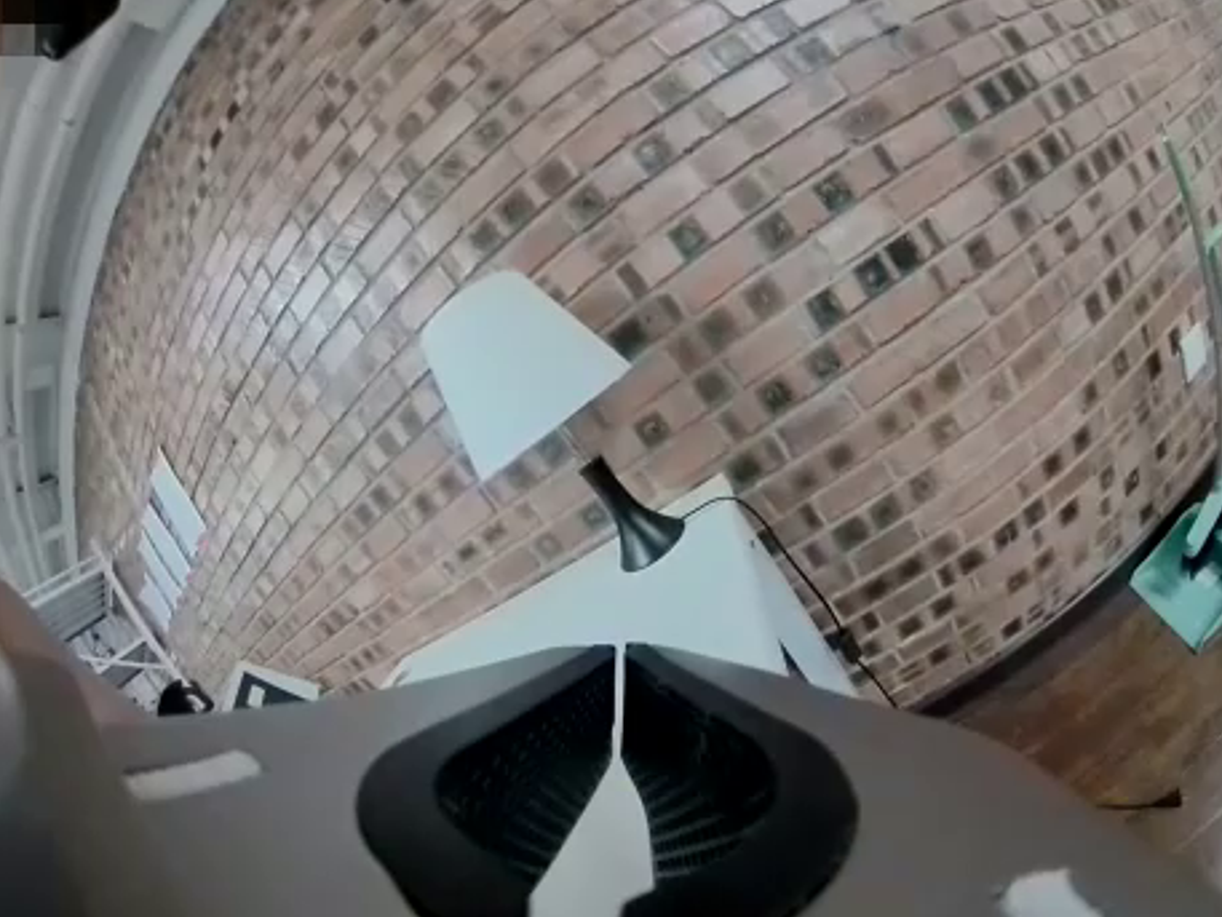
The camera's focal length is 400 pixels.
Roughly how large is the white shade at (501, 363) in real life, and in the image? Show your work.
True size ≈ 15.9 cm
Opposite edges: (448, 404), (567, 314)
Size in the image = sqrt((567 - 448)^2 + (404 - 314)^2) = 149 px
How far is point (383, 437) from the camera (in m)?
0.65
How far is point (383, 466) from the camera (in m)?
0.66
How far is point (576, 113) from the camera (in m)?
0.46
